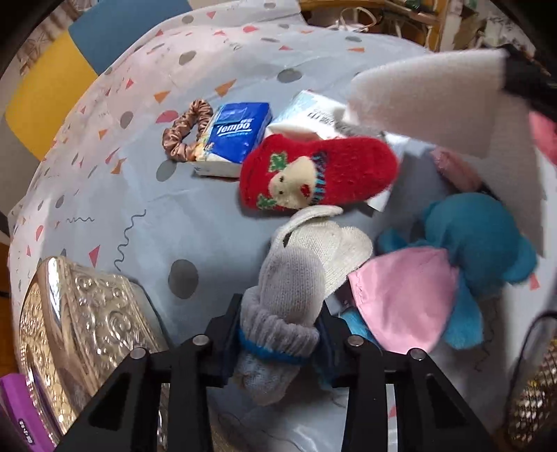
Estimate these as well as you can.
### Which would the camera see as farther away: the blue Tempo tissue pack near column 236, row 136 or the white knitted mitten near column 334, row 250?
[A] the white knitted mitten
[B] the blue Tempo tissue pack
[B] the blue Tempo tissue pack

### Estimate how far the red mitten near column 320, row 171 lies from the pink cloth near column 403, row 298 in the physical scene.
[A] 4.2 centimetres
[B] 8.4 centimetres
[B] 8.4 centimetres

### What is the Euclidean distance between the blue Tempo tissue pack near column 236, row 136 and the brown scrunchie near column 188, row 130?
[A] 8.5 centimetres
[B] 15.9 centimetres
[A] 8.5 centimetres

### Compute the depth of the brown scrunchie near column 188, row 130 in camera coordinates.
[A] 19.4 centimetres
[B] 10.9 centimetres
[A] 19.4 centimetres

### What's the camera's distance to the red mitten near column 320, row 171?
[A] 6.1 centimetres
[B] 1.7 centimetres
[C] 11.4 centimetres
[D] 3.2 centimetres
[C] 11.4 centimetres

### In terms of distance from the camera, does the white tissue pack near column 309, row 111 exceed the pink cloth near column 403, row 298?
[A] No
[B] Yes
[B] Yes

